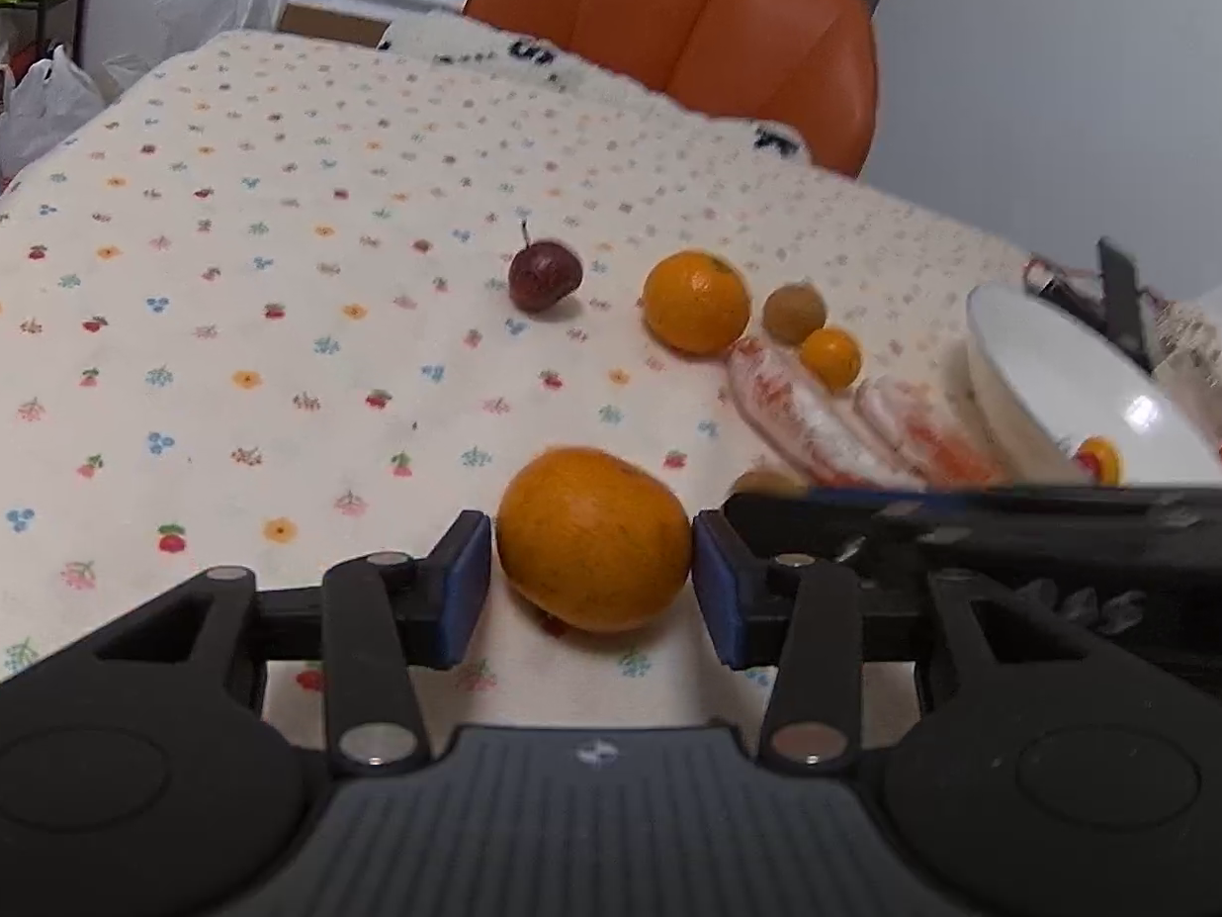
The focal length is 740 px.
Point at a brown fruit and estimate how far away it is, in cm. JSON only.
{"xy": [797, 311], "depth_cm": 29.7}
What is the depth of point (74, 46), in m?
1.323
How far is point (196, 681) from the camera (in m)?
0.061
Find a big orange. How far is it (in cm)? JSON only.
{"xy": [593, 538], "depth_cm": 13.8}
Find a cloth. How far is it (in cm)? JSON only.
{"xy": [231, 328], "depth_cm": 20.0}
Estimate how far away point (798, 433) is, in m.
0.233
